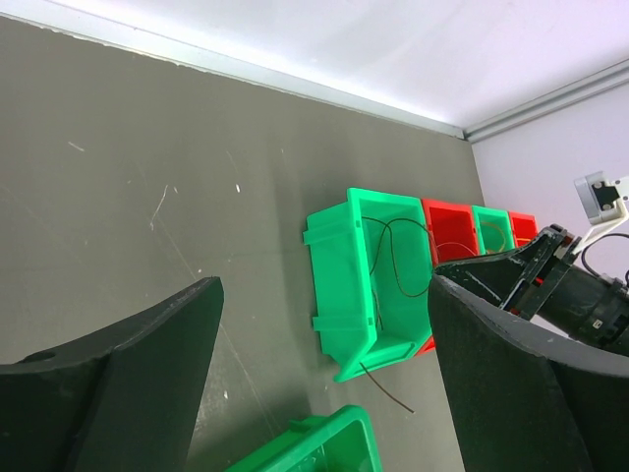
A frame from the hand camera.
From this vantage point, how far off is the green bin at (x=371, y=326)? Answer in centimetres.
Answer:
34.2
Give me the side offset to the green bin at (x=371, y=326), measured from the fingertips. Answer in centimetres. Count right as positive.
Answer:
4.5
